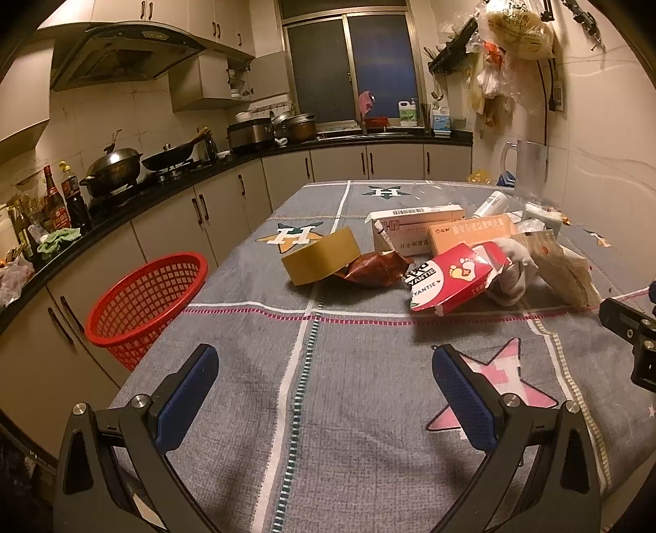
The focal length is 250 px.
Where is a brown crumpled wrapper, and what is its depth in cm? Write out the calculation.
Pixel: (375, 269)
Opposite edges: (371, 252), (376, 287)
Size in pixels = sqrt((376 - 371)^2 + (287 - 252)^2) = 35 px
True size ≈ 3.3 cm
Depth = focal length * true size / size in pixels = 250 * 3.3 / 35 = 23.6 cm
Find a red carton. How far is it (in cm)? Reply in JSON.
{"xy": [451, 281], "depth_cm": 17.3}
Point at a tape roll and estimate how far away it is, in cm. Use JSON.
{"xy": [322, 261], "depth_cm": 21.7}
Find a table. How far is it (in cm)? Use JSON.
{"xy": [245, 410], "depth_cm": 14.0}
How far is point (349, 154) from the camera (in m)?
1.486
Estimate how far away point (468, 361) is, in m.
0.153
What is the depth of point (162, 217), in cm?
81.9
